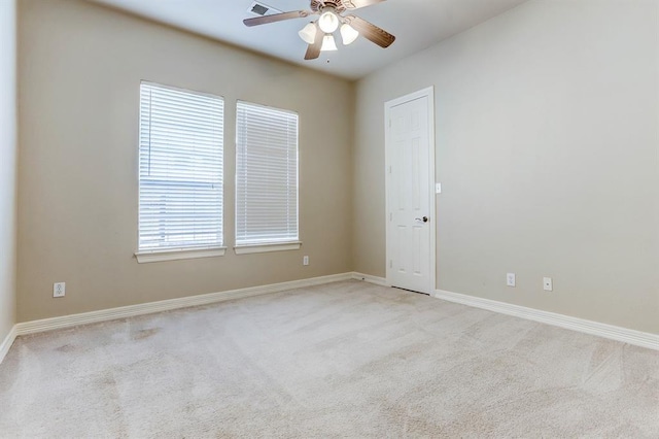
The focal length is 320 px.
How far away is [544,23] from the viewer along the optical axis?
297cm

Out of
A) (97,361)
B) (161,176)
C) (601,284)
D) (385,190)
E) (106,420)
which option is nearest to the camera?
(106,420)

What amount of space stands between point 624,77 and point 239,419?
142 inches

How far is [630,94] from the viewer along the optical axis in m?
2.52

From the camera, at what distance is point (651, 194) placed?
2.43 metres

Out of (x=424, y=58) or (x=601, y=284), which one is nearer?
(x=601, y=284)

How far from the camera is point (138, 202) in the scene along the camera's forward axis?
328cm

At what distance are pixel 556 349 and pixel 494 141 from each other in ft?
6.66

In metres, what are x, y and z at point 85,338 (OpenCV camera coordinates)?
(-1.99, 0.97, 2.63)

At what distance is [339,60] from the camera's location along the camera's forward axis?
4258mm

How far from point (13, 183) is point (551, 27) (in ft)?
15.8

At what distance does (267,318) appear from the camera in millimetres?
3129

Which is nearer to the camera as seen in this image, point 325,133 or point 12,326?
point 12,326

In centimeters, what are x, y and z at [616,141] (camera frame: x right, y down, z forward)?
(230, -62, 259)

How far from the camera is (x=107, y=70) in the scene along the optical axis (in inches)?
123

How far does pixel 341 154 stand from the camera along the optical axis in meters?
4.93

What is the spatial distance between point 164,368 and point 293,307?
1.53m

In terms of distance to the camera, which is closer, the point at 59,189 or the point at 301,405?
the point at 301,405

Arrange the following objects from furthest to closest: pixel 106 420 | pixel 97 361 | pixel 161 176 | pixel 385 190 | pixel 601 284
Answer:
1. pixel 385 190
2. pixel 161 176
3. pixel 601 284
4. pixel 97 361
5. pixel 106 420

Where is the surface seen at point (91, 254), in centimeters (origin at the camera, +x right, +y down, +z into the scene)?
(-225, 33, 305)

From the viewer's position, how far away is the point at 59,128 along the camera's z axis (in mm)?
2898

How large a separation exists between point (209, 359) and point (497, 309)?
2.77 metres

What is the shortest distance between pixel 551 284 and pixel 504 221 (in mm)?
718
